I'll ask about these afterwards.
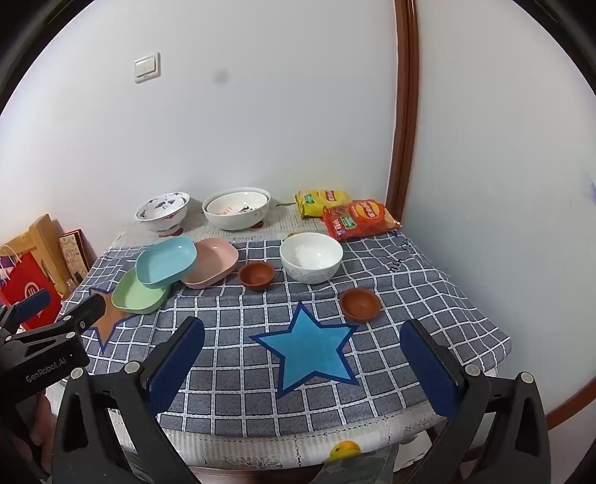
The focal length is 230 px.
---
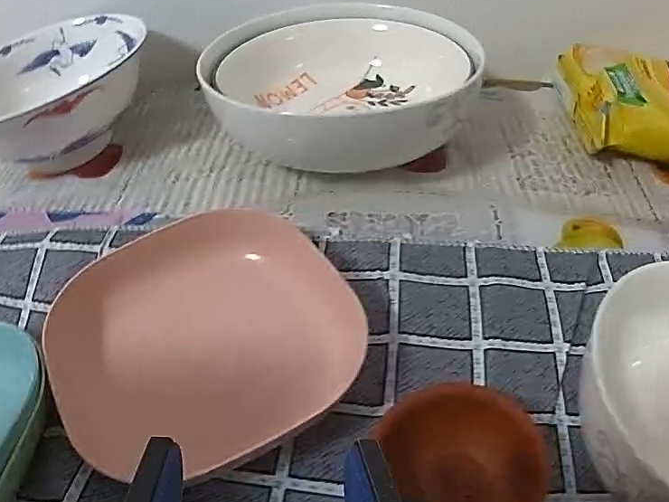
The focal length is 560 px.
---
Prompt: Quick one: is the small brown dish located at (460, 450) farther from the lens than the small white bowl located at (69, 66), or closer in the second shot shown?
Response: closer

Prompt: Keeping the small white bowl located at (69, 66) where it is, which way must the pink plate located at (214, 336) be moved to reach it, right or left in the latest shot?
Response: left

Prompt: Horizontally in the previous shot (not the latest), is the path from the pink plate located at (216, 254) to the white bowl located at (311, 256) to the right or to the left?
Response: right

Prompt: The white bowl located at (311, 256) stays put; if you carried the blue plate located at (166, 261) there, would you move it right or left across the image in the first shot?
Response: right

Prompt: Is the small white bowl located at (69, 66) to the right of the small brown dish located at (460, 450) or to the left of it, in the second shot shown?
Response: left

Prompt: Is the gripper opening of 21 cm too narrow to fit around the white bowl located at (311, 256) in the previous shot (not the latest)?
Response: no

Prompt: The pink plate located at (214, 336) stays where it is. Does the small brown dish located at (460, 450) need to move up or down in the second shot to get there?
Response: up

